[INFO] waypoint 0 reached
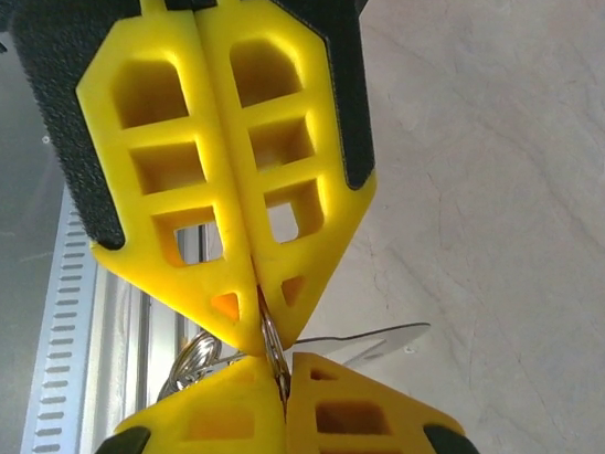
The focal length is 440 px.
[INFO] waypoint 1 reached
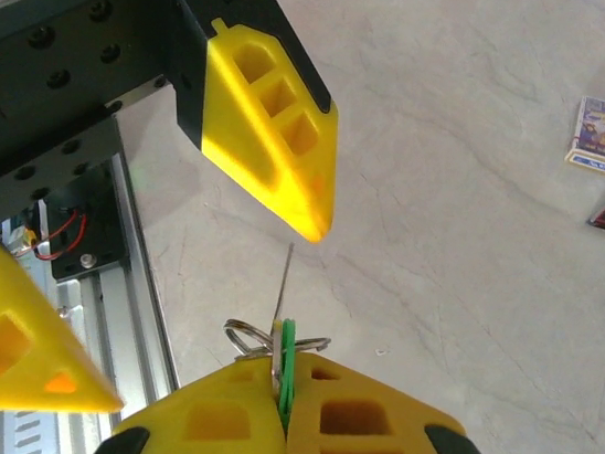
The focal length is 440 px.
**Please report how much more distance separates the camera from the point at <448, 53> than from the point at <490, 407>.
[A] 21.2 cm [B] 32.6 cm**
A

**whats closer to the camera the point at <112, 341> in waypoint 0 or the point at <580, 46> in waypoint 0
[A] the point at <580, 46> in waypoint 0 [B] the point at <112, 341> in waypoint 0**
B

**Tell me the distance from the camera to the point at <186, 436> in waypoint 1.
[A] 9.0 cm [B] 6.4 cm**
B

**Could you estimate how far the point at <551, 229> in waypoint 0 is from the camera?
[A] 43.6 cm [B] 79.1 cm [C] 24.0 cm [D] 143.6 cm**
A

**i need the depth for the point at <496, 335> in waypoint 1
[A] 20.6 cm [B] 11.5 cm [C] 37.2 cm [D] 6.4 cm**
C

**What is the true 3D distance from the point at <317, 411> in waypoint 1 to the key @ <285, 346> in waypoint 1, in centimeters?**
1.4 cm.

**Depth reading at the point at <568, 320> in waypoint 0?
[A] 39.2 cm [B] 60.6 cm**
A

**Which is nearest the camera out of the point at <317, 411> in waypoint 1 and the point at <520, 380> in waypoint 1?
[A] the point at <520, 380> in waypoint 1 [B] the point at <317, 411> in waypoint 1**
B

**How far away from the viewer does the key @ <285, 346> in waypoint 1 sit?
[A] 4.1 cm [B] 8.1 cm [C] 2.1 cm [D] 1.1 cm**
B

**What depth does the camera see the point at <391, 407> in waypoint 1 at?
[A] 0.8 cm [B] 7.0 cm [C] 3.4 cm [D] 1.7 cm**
B

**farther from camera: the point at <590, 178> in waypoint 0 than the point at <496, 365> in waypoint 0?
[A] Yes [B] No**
A

